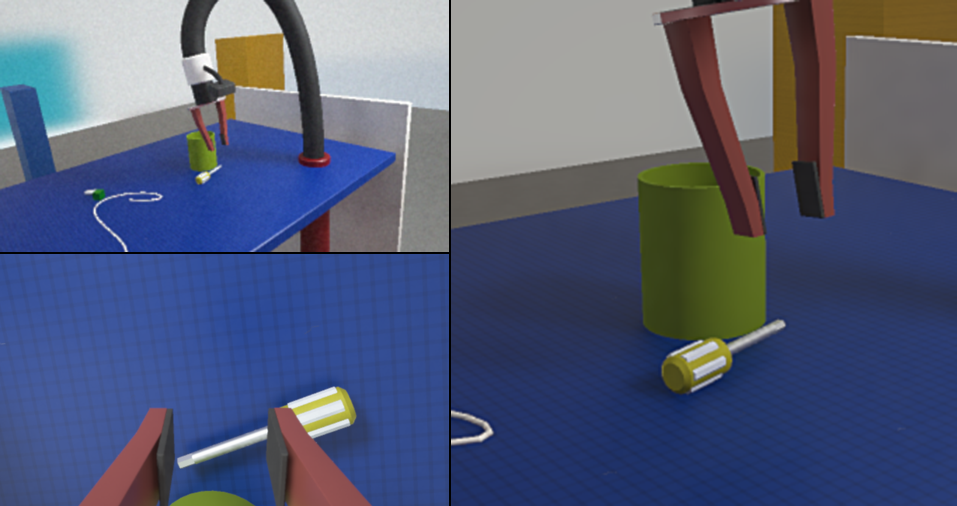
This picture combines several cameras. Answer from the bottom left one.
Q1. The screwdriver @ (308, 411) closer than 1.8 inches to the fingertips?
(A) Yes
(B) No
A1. B

